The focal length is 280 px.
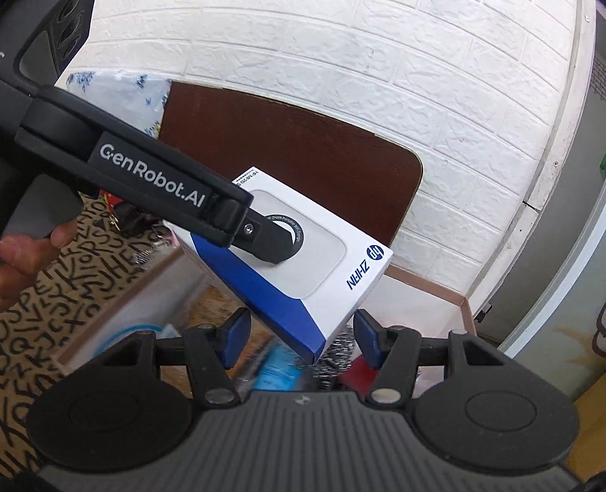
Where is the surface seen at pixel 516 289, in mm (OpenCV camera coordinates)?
(1121, 221, 1169)

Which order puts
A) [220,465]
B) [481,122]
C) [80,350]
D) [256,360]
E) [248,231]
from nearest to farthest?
[220,465]
[248,231]
[80,350]
[256,360]
[481,122]

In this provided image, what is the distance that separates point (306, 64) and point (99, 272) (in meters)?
0.456

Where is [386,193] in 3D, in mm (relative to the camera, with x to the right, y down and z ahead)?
(127, -84, 417)

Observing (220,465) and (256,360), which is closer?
(220,465)

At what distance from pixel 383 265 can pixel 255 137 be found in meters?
0.377

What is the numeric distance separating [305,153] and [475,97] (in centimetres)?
30.1

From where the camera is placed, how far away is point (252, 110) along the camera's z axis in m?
0.423

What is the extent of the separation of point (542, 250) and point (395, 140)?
1.294m

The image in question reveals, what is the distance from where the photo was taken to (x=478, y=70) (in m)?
0.325

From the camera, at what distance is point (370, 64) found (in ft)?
1.233

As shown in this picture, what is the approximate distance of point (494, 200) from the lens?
410mm

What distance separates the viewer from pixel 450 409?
4.8 centimetres

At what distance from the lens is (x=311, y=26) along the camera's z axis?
1.203ft

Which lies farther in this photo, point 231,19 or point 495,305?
point 495,305

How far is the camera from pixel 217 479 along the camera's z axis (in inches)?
1.30

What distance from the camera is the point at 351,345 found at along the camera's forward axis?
0.259 m
